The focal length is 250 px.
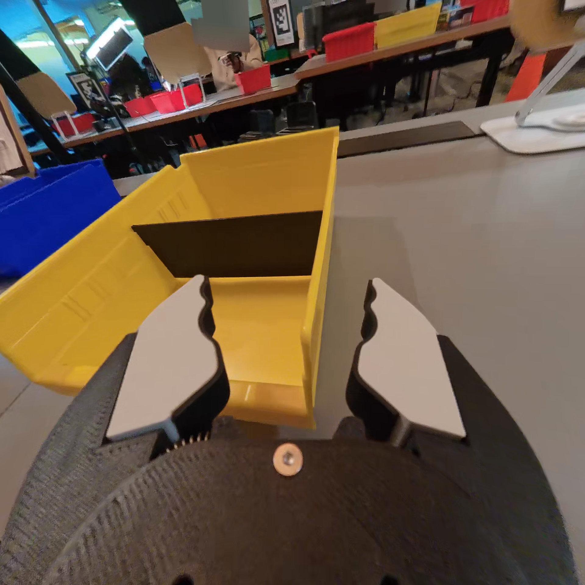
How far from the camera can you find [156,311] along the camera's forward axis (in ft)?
0.320

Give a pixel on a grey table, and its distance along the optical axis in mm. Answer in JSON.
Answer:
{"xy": [459, 253], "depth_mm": 250}

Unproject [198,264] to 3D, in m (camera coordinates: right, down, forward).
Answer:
(-0.107, -0.032, 0.279)

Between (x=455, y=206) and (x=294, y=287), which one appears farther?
(x=455, y=206)

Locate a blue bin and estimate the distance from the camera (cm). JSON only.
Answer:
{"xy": [54, 215], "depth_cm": 44.4}

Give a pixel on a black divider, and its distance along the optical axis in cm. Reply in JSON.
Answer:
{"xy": [240, 243], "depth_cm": 24.4}

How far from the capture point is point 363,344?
0.088 meters

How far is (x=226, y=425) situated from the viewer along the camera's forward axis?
0.059 metres

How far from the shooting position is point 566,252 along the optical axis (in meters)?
0.224

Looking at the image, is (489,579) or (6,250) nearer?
(489,579)

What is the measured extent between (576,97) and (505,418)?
0.741 m

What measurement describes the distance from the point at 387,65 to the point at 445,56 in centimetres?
28.9

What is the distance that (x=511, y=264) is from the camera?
0.744 ft

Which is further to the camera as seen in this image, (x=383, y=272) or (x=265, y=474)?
(x=383, y=272)

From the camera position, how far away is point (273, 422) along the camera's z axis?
5.72 inches

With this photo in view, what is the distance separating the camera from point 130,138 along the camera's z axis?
1663 mm

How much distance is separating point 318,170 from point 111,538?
1.086ft

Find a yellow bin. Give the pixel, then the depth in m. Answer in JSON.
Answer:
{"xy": [95, 300], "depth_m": 0.214}

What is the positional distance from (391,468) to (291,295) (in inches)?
8.18

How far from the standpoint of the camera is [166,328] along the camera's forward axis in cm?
8.9

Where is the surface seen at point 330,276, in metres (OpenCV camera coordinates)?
(0.041, -0.017, 0.265)
